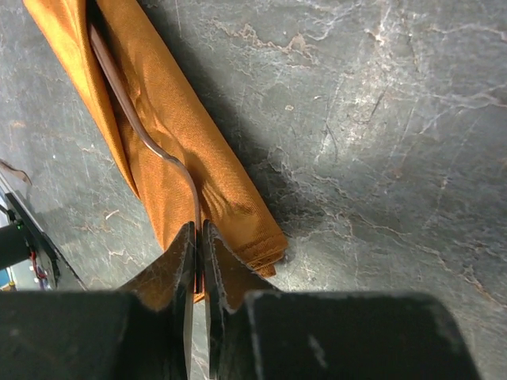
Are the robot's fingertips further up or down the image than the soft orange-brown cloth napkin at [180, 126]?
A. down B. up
A
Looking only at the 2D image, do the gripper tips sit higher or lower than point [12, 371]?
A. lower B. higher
B
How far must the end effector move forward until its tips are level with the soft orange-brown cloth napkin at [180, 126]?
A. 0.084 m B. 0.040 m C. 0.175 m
B
